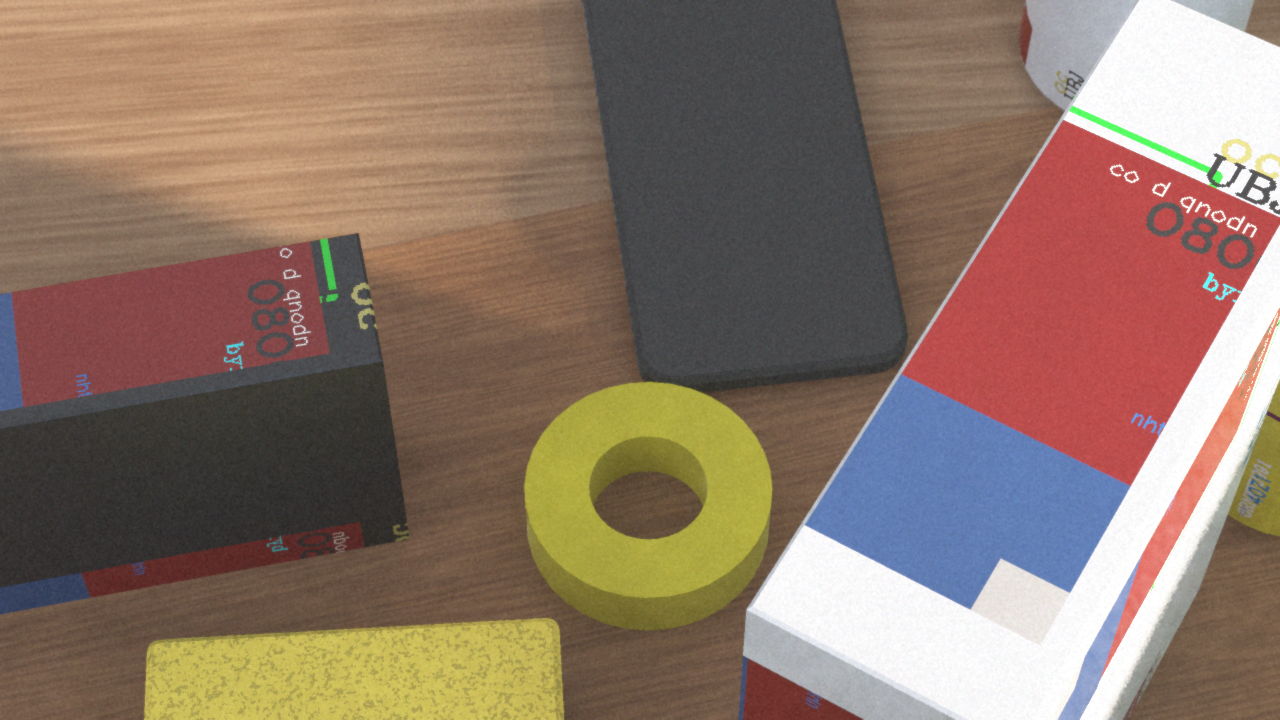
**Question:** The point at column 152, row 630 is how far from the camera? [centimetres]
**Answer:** Somewhere near 72.0 cm.

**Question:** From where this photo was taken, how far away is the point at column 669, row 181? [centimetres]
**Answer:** 79.0 cm.

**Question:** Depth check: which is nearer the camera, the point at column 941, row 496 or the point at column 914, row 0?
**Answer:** The point at column 941, row 496 is in front.

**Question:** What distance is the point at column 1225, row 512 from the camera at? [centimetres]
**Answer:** The point at column 1225, row 512 sits about 67.9 cm away.

